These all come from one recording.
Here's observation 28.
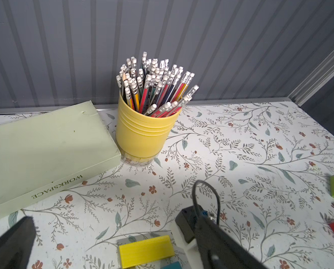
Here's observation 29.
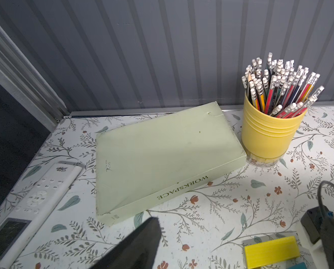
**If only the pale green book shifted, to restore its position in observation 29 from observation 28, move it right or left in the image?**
Right.

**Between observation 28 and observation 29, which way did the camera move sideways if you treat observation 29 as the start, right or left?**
Right.

